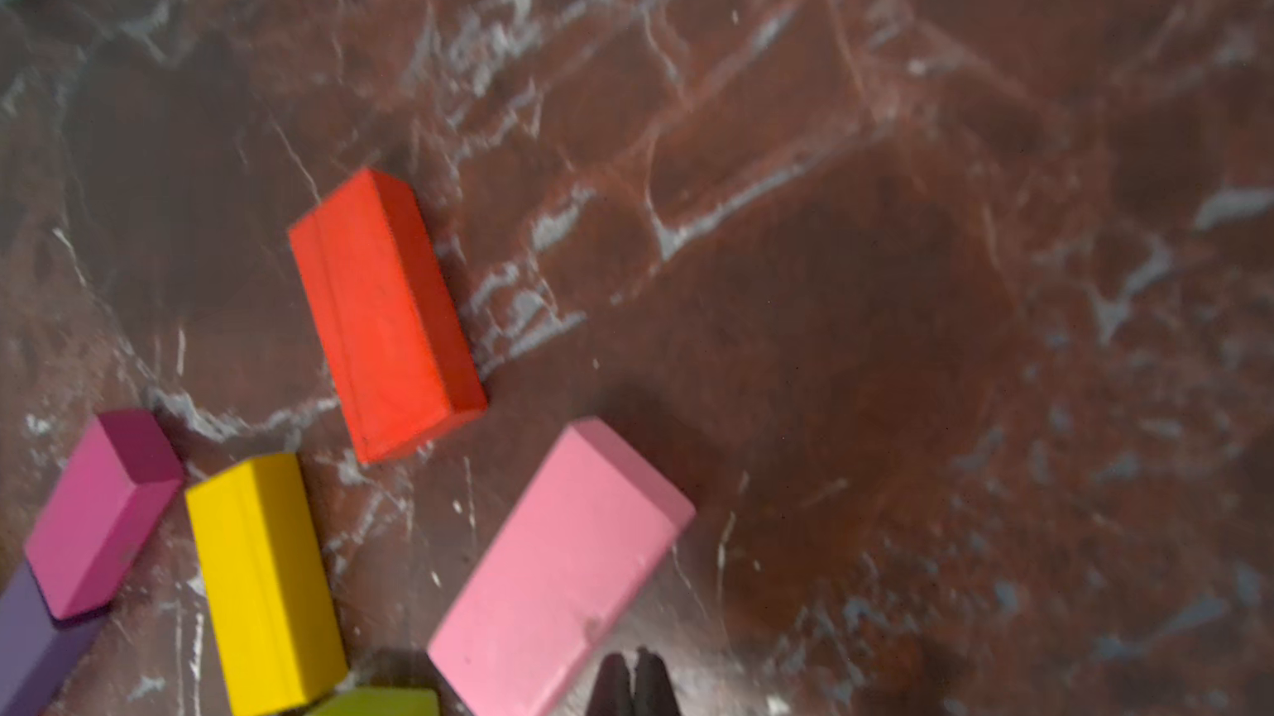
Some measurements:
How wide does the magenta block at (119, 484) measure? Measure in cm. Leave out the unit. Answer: 3.2
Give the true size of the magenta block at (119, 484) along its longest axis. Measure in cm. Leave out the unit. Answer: 6.5
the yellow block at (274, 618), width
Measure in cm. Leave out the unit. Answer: 3.2
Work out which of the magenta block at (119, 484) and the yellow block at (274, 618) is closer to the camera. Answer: yellow block
